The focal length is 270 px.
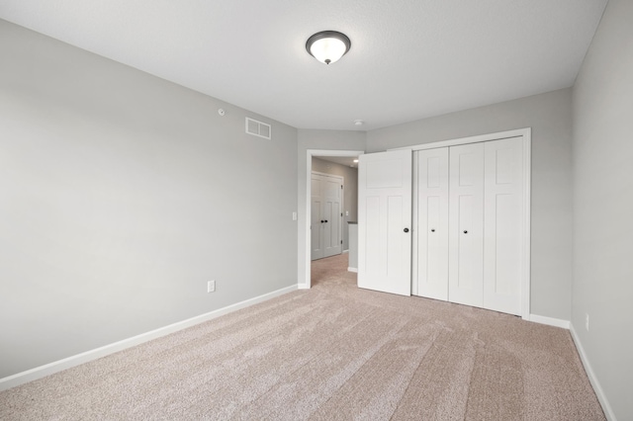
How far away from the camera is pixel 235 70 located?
8.11 feet

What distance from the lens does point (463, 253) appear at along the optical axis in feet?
11.3

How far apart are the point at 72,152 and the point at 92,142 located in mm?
156

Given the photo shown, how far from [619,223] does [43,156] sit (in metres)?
3.69

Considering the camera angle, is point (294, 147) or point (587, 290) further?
point (294, 147)

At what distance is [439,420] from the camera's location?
1.53m

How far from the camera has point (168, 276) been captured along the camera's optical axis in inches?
105

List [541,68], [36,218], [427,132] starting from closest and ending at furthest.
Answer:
[36,218] < [541,68] < [427,132]

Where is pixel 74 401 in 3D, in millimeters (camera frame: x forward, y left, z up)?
(1698, 1522, -1204)

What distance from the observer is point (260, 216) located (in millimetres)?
3592

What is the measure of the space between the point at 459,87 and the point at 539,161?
1.20 meters

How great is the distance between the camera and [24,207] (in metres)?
1.88

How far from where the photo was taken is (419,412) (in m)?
1.60

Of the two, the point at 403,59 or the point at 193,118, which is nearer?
the point at 403,59

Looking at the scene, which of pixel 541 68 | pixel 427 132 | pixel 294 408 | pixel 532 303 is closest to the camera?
pixel 294 408

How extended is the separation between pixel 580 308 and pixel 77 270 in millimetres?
4165

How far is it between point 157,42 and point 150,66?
43 centimetres

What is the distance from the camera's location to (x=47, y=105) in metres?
1.98

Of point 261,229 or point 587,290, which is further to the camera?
point 261,229

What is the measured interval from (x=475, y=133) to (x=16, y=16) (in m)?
4.24

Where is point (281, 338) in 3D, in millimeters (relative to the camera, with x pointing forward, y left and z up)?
(2516, 327, -1194)

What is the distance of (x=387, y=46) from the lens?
6.86ft

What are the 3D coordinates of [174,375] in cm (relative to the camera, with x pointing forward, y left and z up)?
(197, 103, -120)
